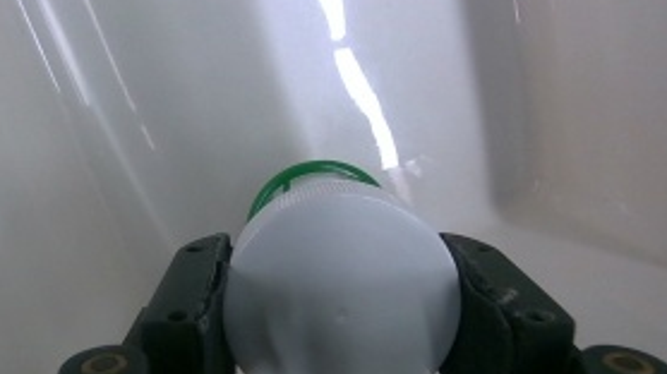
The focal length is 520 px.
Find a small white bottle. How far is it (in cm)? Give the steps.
Pixel: (339, 315)
Endpoints: (231, 260), (454, 334)
Size in pixels = √((454 − 231)² + (334 − 260)²) = 235 px
Actual size ≈ 4.1 cm
Depth = focal length × actual size ÷ size in pixels = 520 × 4.1 ÷ 235 = 9.1 cm
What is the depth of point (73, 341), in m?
0.191
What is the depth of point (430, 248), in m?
0.088
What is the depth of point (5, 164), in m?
0.168
